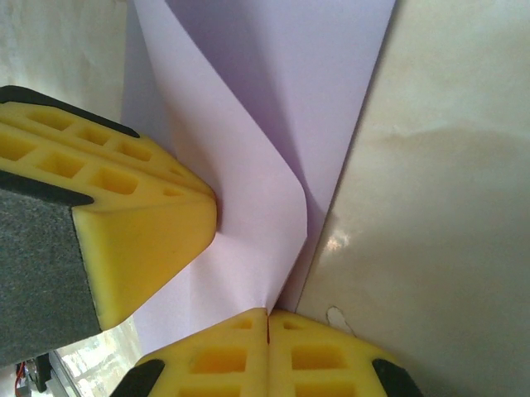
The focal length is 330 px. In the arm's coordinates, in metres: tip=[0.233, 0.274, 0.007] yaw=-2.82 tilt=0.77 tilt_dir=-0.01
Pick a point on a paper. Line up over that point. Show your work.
Paper: pixel (275, 66)
Where the gripper would land: (269, 323)
Error right in the image ≈ 0.003 m
Error up in the image ≈ 0.069 m
Image right, in the arm's axes = (cos(yaw), sin(yaw)) = (cos(-2.82), sin(-2.82)) = (-0.949, -0.316)
Image up, in the arm's axes = (-sin(yaw), cos(yaw)) = (0.316, -0.949)
Move = error right × image right + error up × image up = 0.003 × (-0.949, -0.316) + 0.069 × (0.316, -0.949) = (0.019, -0.066) m
Goal = tip + move = (0.233, 0.274) + (0.019, -0.066) = (0.252, 0.208) m
Length of the move = √(0.019² + (-0.066)²) = 0.069 m
Already lined up (within 0.02 m)? 0.069 ≥ 0.02, so no
